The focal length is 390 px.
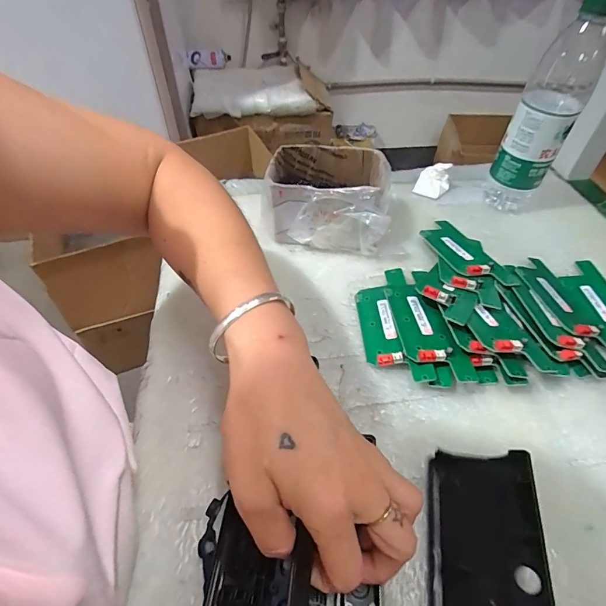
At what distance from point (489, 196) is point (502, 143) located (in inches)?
2.77

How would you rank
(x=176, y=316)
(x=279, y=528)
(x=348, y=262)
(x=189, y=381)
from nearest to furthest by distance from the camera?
(x=279, y=528), (x=189, y=381), (x=176, y=316), (x=348, y=262)

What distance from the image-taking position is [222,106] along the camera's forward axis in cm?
139.2

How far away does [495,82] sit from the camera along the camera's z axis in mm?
1809

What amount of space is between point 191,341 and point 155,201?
0.140 m

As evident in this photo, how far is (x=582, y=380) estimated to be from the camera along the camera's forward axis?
0.345m

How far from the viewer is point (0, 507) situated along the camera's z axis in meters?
0.140

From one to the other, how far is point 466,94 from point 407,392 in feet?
6.469

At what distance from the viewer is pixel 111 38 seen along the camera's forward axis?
1.083 m

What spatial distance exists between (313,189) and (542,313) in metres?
0.253

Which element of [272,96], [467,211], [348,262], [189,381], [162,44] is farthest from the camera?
[272,96]

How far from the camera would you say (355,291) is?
410mm

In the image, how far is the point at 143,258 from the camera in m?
1.114

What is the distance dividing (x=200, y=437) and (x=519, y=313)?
0.308 meters

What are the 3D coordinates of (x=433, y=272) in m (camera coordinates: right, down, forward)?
(0.136, -0.031, 0.407)

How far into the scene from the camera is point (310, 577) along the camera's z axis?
209 millimetres

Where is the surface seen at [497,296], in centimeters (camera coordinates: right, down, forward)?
(18.9, -0.6, 38.1)

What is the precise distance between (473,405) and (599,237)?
1.020 ft

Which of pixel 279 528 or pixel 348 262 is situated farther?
pixel 348 262

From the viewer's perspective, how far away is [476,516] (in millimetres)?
254

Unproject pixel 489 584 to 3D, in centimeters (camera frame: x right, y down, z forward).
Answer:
(11.2, 16.9, 23.5)

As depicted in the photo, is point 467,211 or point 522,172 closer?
point 522,172

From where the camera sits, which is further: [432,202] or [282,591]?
[432,202]
